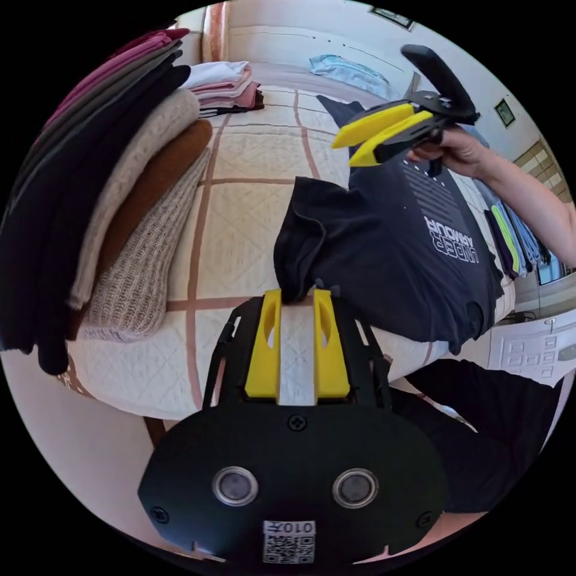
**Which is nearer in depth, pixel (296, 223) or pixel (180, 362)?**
Pixel (180, 362)

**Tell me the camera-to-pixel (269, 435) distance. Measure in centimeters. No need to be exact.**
4 cm

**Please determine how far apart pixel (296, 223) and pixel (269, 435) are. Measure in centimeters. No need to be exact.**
26 cm

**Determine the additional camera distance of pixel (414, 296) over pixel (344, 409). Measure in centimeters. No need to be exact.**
22 cm

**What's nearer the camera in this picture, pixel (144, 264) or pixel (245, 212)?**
Pixel (144, 264)

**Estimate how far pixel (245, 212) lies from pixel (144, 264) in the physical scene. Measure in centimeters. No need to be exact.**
17 cm

